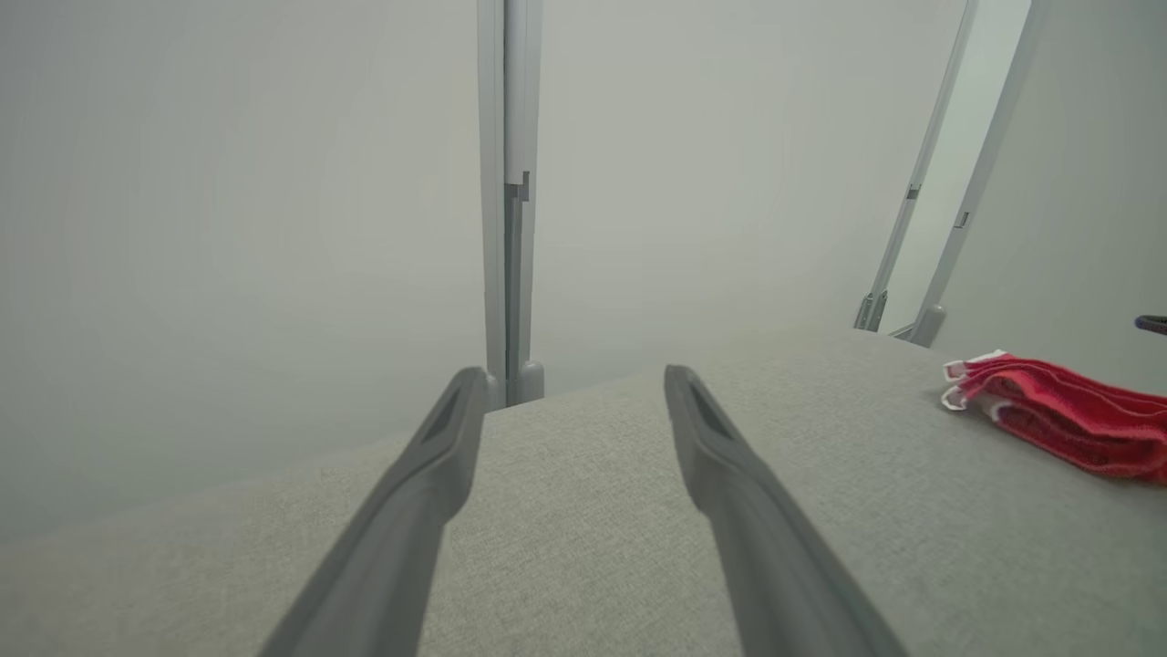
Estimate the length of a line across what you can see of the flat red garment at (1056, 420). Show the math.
Actual size ≈ 5.9 cm
Edge pixels: (1047, 451), (1071, 371)
Size in the image = sqrt((1071 - 1047)^2 + (451 - 371)^2) = 84 px
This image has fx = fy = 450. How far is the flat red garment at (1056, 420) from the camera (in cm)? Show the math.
Depth = focal length * actual size / size in the image = 450 * 5.9 / 84 = 31.6 cm
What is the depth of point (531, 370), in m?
0.667
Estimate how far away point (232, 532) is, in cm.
21.5
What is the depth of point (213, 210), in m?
0.382
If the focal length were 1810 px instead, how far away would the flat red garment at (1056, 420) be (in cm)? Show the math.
Depth = focal length * actual size / size in the image = 1810 * 5.9 / 84 = 127.1 cm
